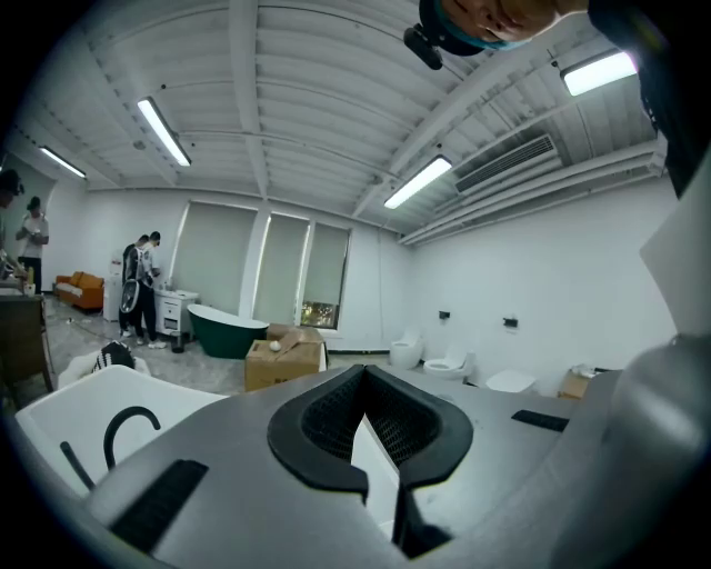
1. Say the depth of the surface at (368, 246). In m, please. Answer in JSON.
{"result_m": 3.373}
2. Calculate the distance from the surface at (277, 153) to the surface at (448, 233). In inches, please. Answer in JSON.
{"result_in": 118.2}
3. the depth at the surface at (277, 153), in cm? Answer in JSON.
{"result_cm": 175.0}
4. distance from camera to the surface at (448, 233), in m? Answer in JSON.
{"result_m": 2.796}
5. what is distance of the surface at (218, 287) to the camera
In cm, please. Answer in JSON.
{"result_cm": 240.3}
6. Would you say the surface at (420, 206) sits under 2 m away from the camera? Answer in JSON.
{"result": false}
